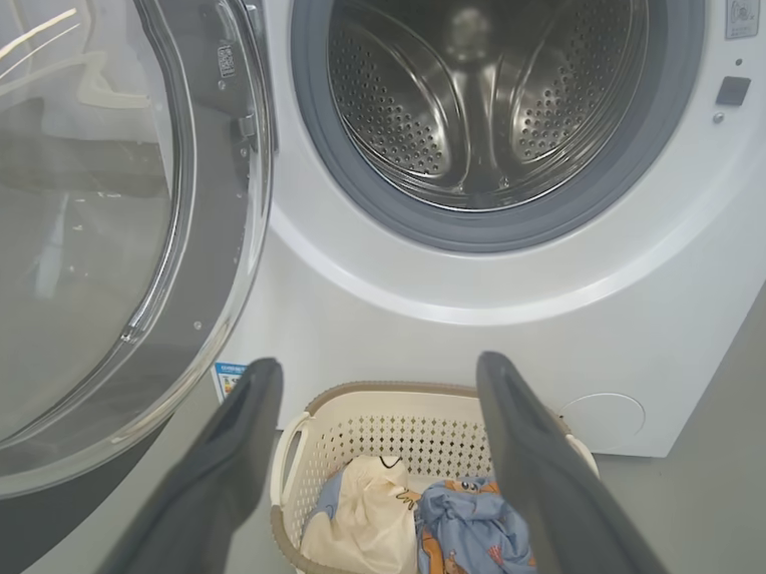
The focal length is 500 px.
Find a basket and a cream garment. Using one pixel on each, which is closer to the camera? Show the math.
Basket: pixel (413, 421), depth ≈ 59.1 cm
Cream garment: pixel (359, 541), depth ≈ 47.1 cm
Comparison: 47.1 < 59.1
Answer: cream garment
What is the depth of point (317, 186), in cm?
48.6
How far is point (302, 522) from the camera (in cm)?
49.3
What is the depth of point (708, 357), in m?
0.54
